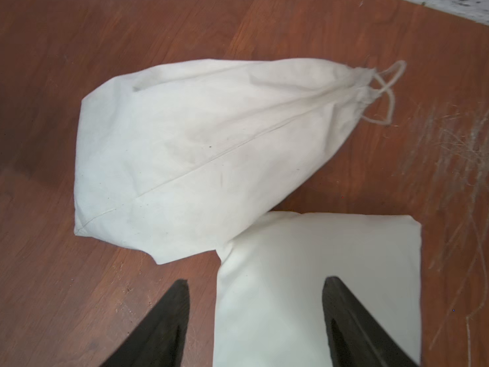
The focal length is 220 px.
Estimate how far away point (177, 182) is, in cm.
17.7
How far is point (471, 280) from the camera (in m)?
0.21
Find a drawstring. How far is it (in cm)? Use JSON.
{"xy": [398, 66], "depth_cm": 27.8}
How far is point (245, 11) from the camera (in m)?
0.32
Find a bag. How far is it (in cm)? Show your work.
Pixel: (201, 138)
Opposite edges: (238, 61), (240, 232)
Size in pixels = sqrt((240 - 238)^2 + (232 - 61)^2) = 171 px
True size: about 13.9 cm
Depth = focal length * true size / size in pixels = 220 * 13.9 / 171 = 17.9 cm
